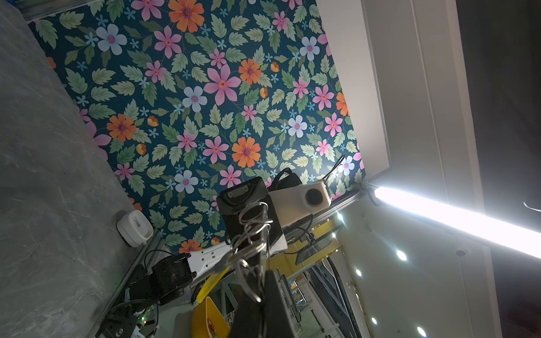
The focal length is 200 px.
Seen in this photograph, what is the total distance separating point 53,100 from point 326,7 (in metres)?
1.032

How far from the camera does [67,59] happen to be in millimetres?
607

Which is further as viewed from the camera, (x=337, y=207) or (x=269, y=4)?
(x=337, y=207)

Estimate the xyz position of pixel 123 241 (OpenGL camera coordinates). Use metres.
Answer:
(-0.409, -0.189, -0.535)

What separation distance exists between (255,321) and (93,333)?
0.486 m

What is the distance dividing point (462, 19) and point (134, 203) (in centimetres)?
217.7

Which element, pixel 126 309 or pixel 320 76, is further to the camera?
pixel 320 76

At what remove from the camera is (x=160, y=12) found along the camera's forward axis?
0.664m

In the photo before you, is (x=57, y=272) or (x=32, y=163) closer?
(x=57, y=272)

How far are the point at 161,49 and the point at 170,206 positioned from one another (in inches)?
21.03

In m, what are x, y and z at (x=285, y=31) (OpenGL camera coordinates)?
(0.058, 0.512, -0.789)

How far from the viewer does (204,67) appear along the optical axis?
0.724 m

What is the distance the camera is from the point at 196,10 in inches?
27.25

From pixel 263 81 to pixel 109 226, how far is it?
674 mm

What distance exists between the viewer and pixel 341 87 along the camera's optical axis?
891mm

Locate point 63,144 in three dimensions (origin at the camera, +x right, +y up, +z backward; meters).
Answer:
(-0.515, 0.059, -0.471)

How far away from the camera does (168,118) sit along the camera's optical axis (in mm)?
714

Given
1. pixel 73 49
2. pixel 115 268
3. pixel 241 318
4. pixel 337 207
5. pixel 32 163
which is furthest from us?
pixel 337 207

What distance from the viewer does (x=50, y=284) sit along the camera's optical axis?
1.025 feet

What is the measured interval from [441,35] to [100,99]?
211.3cm

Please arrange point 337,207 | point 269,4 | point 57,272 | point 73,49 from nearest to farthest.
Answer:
1. point 57,272
2. point 73,49
3. point 269,4
4. point 337,207

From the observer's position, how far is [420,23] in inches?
61.66

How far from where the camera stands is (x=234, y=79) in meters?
0.758
